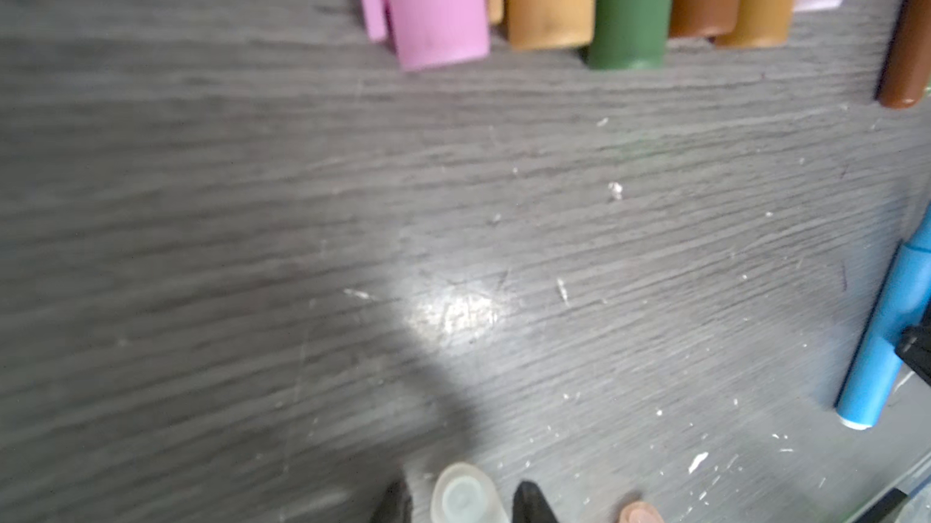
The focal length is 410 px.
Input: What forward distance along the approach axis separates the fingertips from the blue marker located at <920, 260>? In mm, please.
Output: 98 millimeters
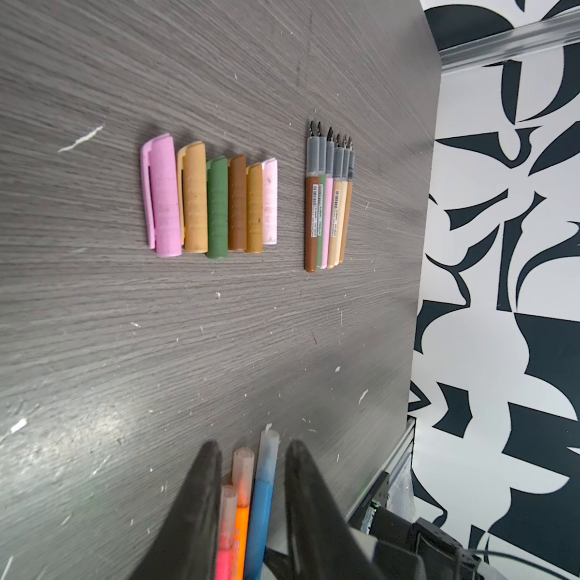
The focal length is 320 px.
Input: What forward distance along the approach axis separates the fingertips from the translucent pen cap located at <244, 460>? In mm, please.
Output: 98 millimeters
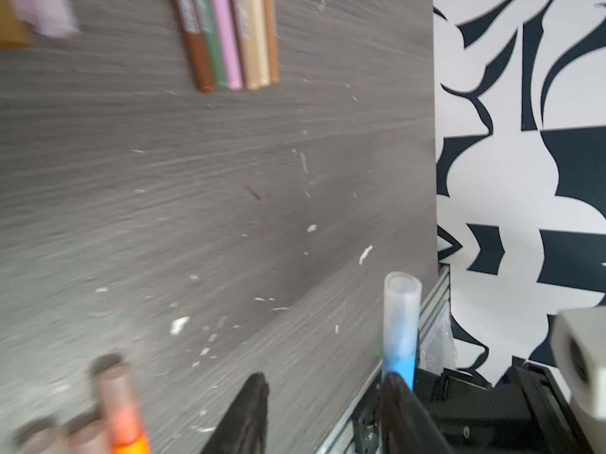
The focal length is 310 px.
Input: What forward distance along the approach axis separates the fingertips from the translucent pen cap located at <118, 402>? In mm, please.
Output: 41 millimeters
